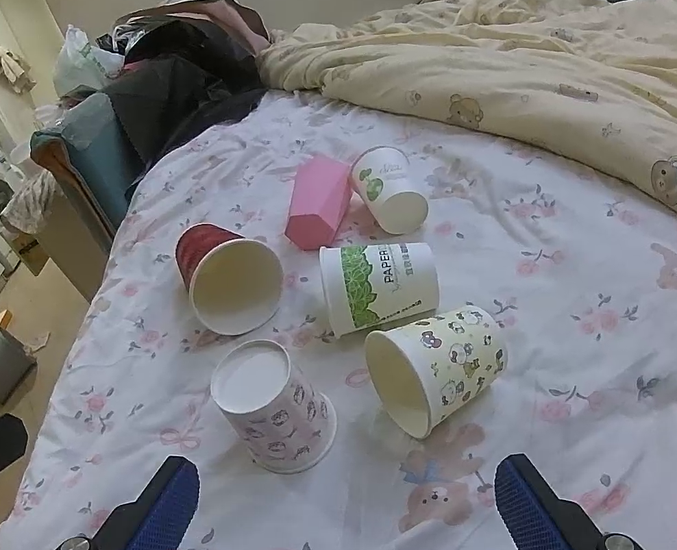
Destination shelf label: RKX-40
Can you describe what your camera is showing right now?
I see several paper cups and a pink faceted object lying on a floral bed sheet, with a cream quilt behind them and my gripper's fingers at the bottom edge.
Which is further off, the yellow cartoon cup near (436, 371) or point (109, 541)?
The yellow cartoon cup near (436, 371)
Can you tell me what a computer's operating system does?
It manages the computer's hardware and lets other programs run on it.
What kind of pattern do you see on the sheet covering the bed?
It has pink flowers with small leafy stems on a white background.
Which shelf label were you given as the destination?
The destination shelf label is RKX-40.
